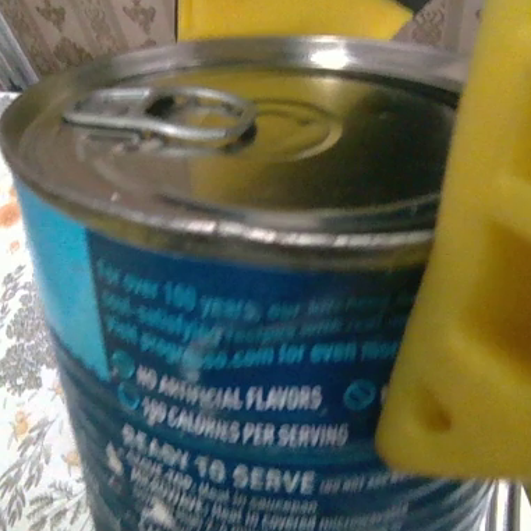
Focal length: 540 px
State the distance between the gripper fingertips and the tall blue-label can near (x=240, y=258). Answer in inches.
Around 2.1 in
